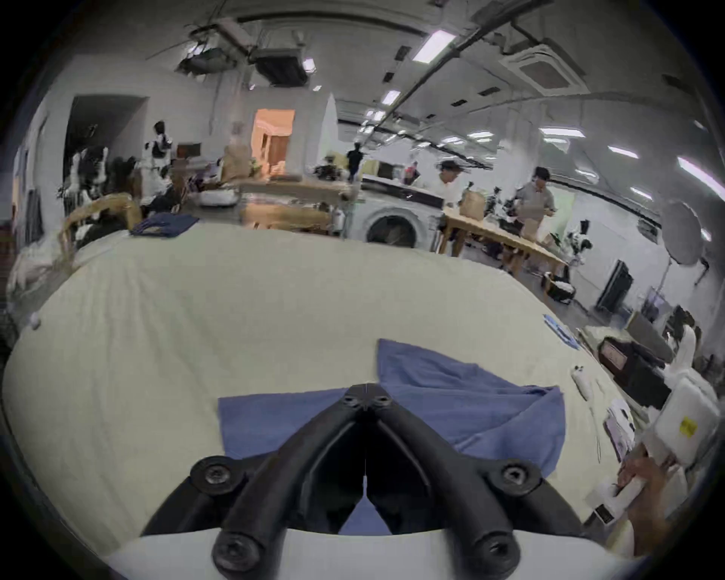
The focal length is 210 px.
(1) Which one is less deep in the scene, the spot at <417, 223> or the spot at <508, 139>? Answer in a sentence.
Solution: It's the spot at <417, 223>.
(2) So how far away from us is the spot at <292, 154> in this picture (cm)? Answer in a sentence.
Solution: Its depth is about 487.9 cm.
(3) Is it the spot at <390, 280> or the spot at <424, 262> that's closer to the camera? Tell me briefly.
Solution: Going with the spot at <390, 280>.
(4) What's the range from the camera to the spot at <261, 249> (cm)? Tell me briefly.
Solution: Estimated at 66.1 cm.
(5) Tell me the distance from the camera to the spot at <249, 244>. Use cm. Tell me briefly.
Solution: Depth: 67.4 cm.
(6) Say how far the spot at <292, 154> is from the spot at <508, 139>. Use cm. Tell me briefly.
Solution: Around 627.4 cm.
